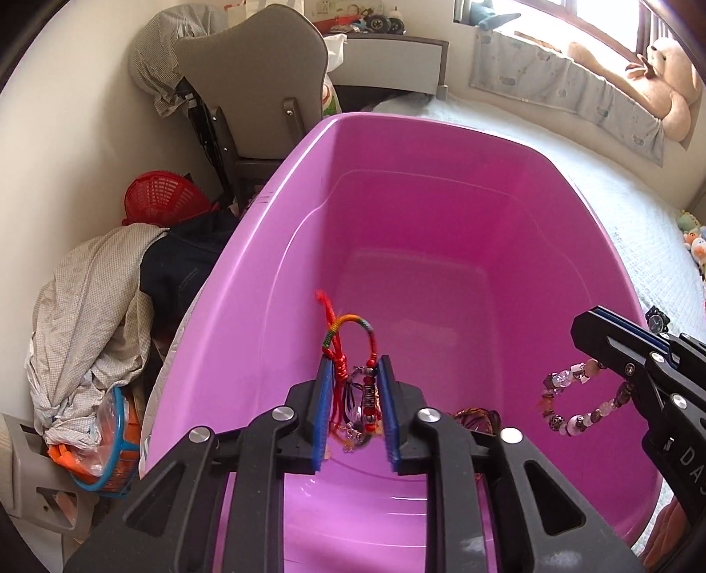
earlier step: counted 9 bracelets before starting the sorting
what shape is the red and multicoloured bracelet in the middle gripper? it's a curved loop.
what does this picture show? it shows grippers holding bracelets over a big plastic tub in a lived-in bedroom.
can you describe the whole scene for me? a black gripper is holding a bundle of colourful bracelets over a pinkish-purple plastic tub, and another gripper on the right has a beaded bracelet. behind the tub there's a chair, a bed with a pale cover and a window with a teddy bear by it. clothes and a red basket are piled up on the left.
From the viewpoint of this shot, is the red basket @ (163, 199) under 32 cm away? Answer yes or no. No
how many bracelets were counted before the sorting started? 9 bracelets were counted.
